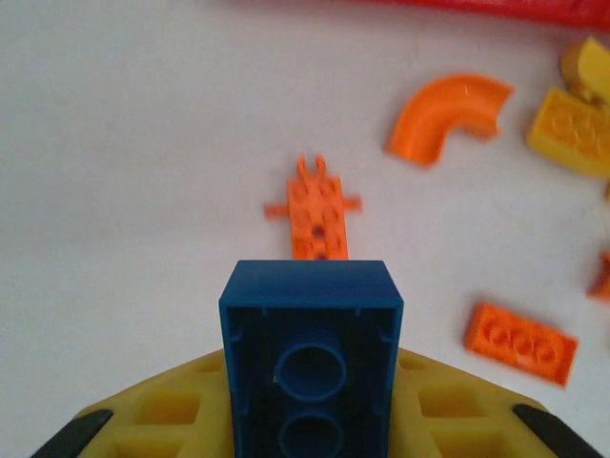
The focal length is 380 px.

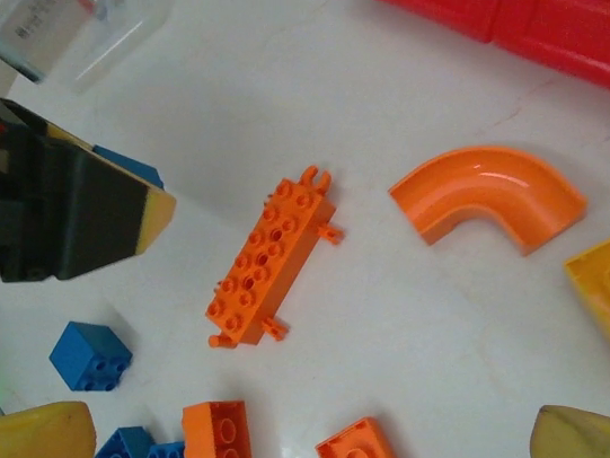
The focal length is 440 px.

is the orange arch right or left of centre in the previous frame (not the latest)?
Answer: right
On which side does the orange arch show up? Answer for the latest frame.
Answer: right
